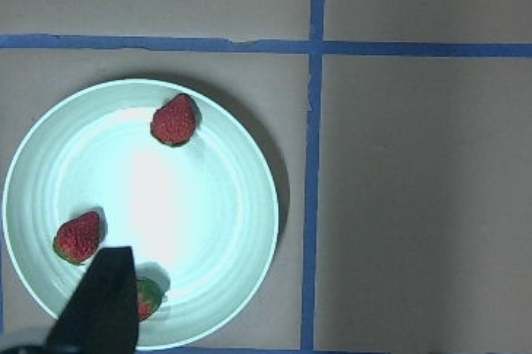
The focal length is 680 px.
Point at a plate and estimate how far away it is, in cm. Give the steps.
Pixel: (193, 206)
Edges: (12, 160), (270, 259)
Apparent span = √((270 − 12)² + (259 − 160)²) = 276 px
Physical span ≈ 19.7 cm
Distance = focal length × physical span / apparent span = 680 × 19.7 / 276 = 48.5 cm
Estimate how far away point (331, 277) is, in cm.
51.4
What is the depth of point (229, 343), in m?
0.522
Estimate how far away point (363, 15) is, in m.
0.488
